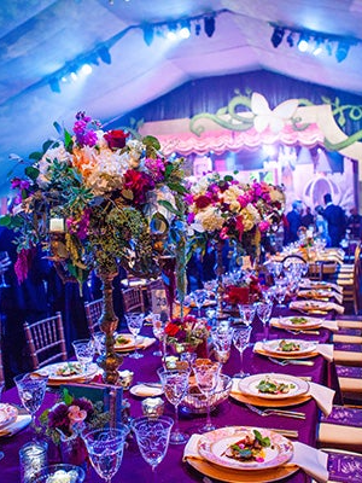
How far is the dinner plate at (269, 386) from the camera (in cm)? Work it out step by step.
Edge pixels: (237, 385), (309, 385)
Actual size ≈ 28.3 cm
Size in the image = 309 − 237 = 72 px
Focal length ≈ 520 px
Distance from the camera = focal length × actual size / size in the image = 520 × 28.3 / 72 = 204.4 cm
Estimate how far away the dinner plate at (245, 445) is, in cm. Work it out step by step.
Edge pixels: (197, 448), (293, 448)
Actual size ≈ 28.1 cm
Size in the image = 293 − 197 = 96 px
Distance from the camera = focal length × actual size / size in the image = 520 × 28.1 / 96 = 152.2 cm
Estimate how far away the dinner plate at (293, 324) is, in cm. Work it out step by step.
Edge pixels: (269, 323), (323, 323)
Actual size ≈ 33.0 cm
Size in the image = 323 − 269 = 54 px
Distance from the camera = focal length × actual size / size in the image = 520 × 33.0 / 54 = 317.8 cm
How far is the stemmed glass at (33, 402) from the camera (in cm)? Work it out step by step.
Edge pixels: (42, 375), (33, 440)
Actual size ≈ 20.7 cm
Size in the image = √((42 − 33)² + (440 − 375)²) = 66 px
Distance from the camera = focal length × actual size / size in the image = 520 × 20.7 / 66 = 163.1 cm
